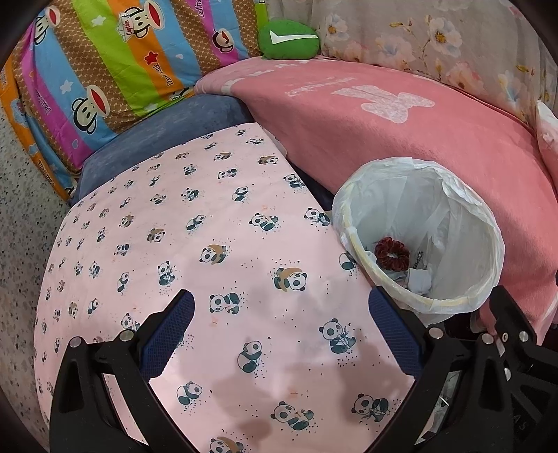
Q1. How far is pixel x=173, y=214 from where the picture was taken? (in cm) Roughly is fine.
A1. Its depth is about 32 centimeters.

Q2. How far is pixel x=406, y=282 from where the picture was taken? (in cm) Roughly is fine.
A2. Its depth is about 37 centimeters.

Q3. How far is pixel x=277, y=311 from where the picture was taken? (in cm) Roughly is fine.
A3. Its depth is about 21 centimeters.

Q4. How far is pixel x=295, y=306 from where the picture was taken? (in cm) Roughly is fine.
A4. Its depth is about 21 centimeters.

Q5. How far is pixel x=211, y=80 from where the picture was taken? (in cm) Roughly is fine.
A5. Its depth is about 82 centimeters.

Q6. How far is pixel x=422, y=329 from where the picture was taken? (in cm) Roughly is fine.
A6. Its depth is about 6 centimeters.

